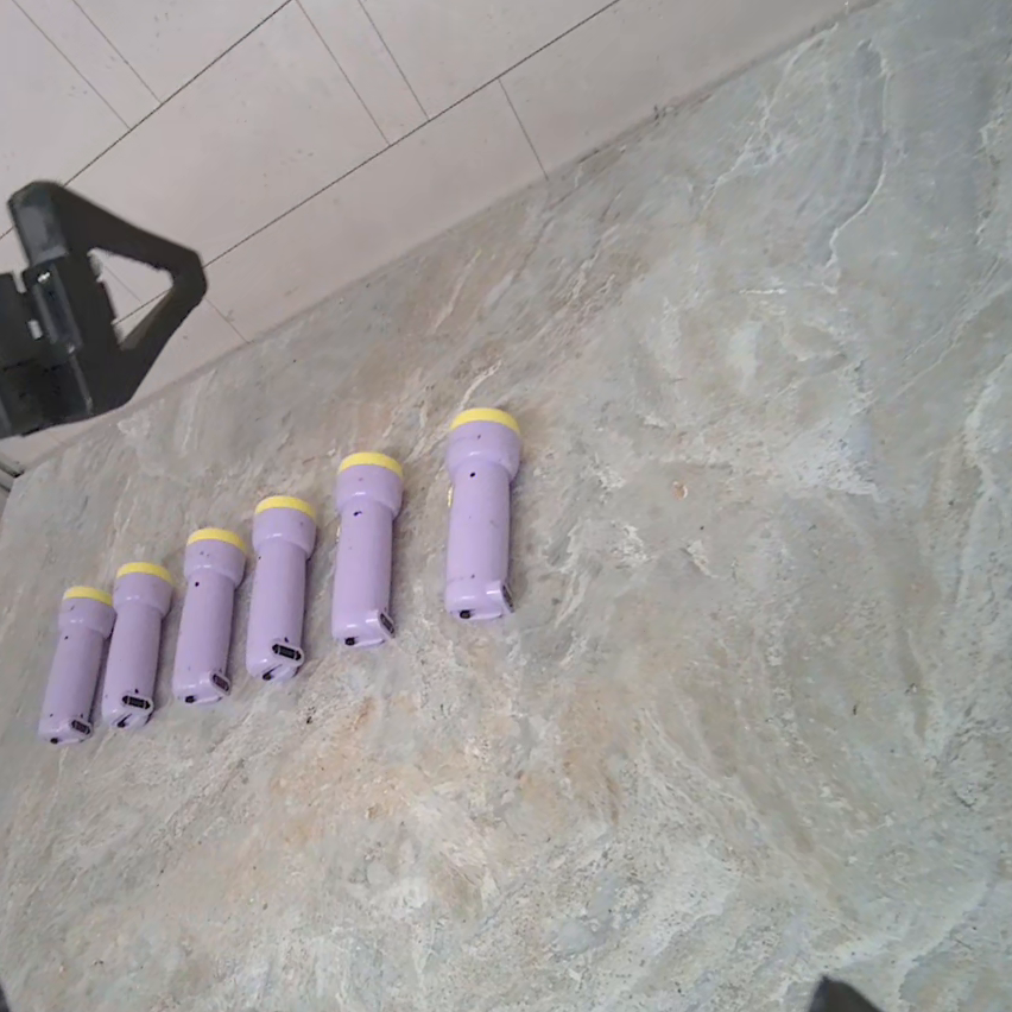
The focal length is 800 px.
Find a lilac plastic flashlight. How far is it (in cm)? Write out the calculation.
Location: (481, 441)
Edge pixels: (482, 619), (484, 409)
Apparent span = √((484 − 482)² + (619 − 409)²) = 210 px
Physical span ≈ 12.7 cm
Depth = focal length × physical span / apparent span = 800 × 12.7 / 210 = 48.4 cm
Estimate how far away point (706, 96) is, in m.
0.558
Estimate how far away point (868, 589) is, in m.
0.359
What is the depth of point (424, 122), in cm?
62.4
